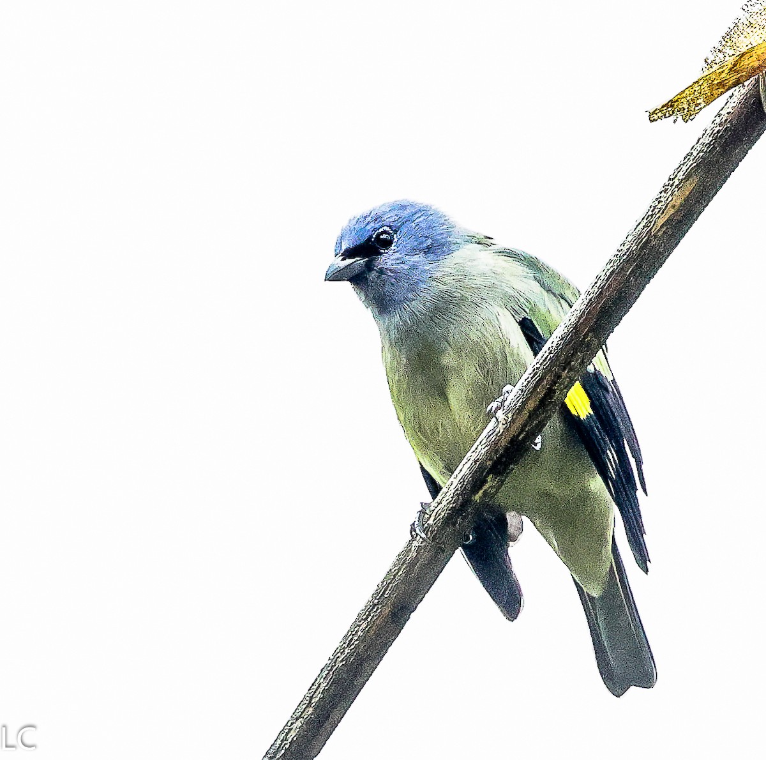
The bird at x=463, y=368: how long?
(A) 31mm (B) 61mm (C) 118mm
(C) 118mm

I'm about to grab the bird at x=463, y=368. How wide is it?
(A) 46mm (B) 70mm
(A) 46mm

